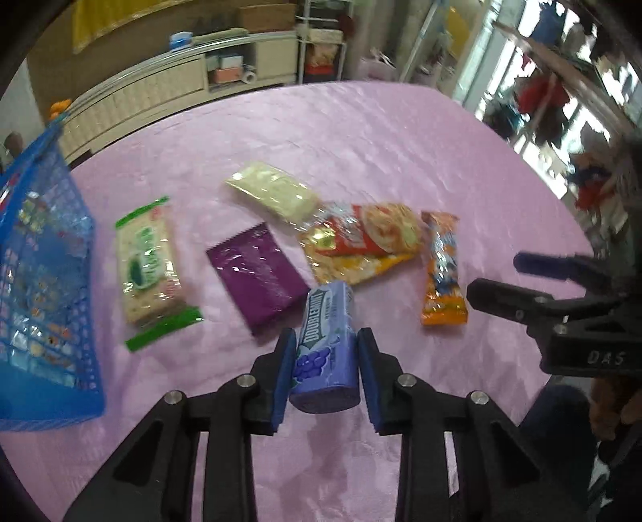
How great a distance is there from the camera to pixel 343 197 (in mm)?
218

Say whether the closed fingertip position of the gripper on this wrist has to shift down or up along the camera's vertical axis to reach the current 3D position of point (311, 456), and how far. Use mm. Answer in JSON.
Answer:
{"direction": "down", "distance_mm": 77}

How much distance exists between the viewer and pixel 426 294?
0.17 meters

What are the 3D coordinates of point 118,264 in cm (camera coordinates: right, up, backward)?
(-17.6, 0.3, -15.5)

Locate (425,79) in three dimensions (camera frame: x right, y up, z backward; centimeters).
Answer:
(82.5, 155.3, -144.9)

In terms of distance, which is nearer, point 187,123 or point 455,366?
point 455,366

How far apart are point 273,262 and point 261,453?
0.13 metres

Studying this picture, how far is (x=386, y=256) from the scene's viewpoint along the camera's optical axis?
0.19 meters

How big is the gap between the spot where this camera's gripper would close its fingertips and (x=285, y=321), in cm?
3.7

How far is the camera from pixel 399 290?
0.18 m

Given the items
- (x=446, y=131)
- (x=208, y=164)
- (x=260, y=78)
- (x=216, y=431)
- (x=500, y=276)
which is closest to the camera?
(x=216, y=431)

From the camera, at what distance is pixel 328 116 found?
11.75 inches

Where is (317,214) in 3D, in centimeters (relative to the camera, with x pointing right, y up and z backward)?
(-0.6, 4.5, -20.2)

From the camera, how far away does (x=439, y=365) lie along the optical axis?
0.15 meters

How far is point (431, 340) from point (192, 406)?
0.15 m

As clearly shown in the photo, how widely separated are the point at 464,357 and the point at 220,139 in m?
0.34

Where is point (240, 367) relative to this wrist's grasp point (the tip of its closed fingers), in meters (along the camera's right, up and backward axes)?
(-0.052, -0.027, -0.008)

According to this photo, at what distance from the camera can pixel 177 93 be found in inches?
36.45

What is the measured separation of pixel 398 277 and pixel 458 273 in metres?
0.05

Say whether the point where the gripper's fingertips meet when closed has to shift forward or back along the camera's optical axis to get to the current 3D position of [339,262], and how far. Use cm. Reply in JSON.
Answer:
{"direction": "forward", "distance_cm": 5.3}

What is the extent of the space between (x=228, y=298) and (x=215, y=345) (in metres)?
0.04

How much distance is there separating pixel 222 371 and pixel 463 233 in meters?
0.24

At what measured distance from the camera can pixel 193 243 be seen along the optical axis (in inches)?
7.02

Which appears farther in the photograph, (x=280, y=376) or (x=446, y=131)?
(x=446, y=131)

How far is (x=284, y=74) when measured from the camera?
1187mm

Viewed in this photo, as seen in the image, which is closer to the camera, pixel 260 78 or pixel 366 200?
pixel 366 200

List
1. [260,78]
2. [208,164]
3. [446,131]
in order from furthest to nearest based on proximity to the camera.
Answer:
[260,78] > [446,131] > [208,164]
